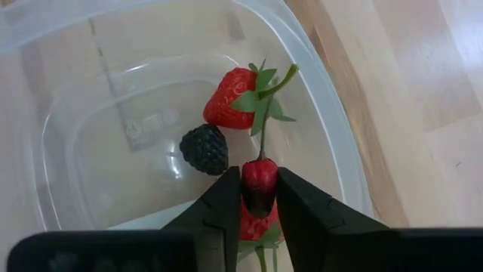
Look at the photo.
Of the tupperware at pixel (332, 162) or the red cherry-like fruit at pixel (258, 183), which would a left-moving sweep hit last? Answer in JSON.
=> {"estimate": "the red cherry-like fruit"}
Measuring the tupperware at pixel (332, 162)'s sideways offset from the gripper along the camera's right-to-left axis, is it positive or negative? Answer in JSON.
=> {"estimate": "negative"}
